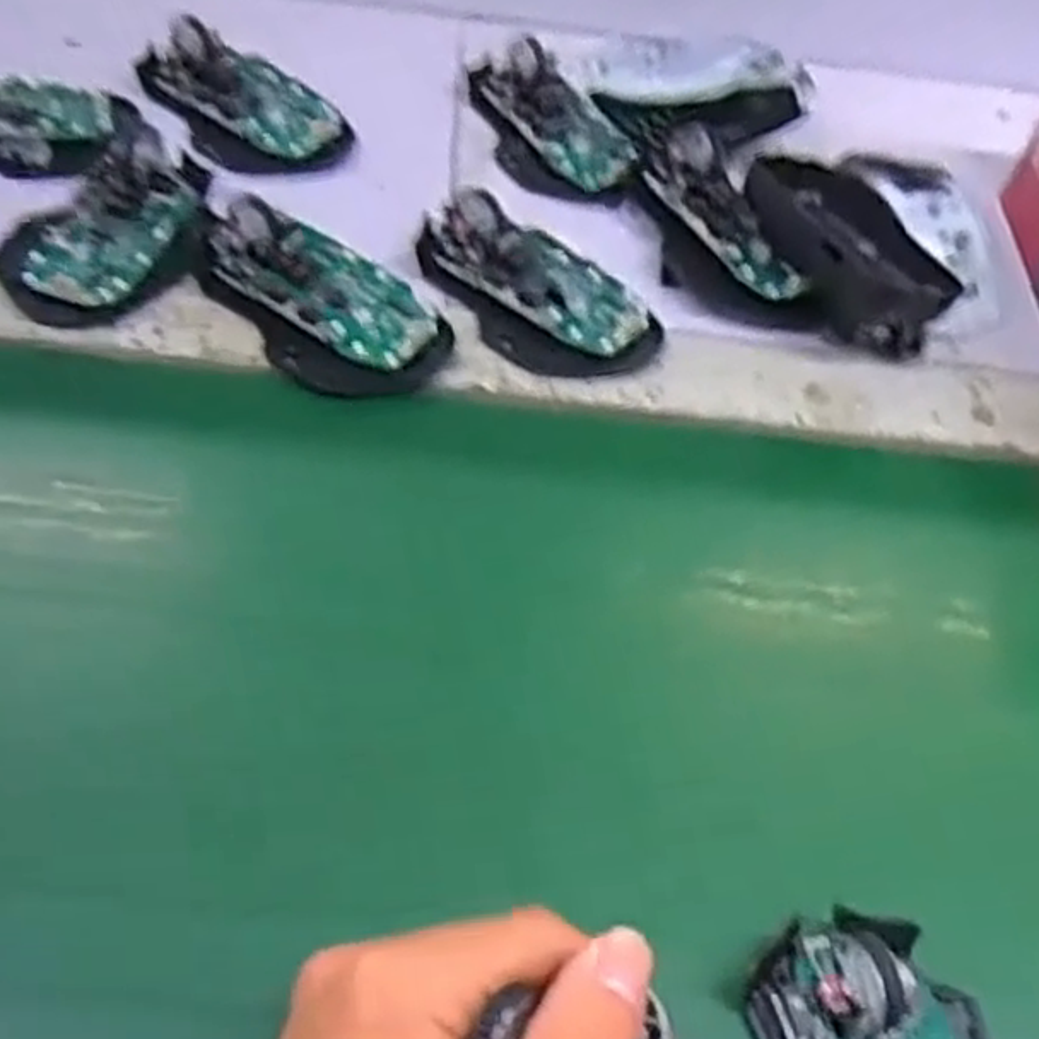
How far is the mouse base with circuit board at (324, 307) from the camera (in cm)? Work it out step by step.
Edges: (200, 237), (439, 371)
Real size ≈ 11.1 cm
Size in pixels = √((439 − 200)² + (371 − 237)²) = 274 px
Focal length ≈ 1170 px
Depth = focal length × real size ÷ size in pixels = 1170 × 11.1 ÷ 274 = 47.4 cm
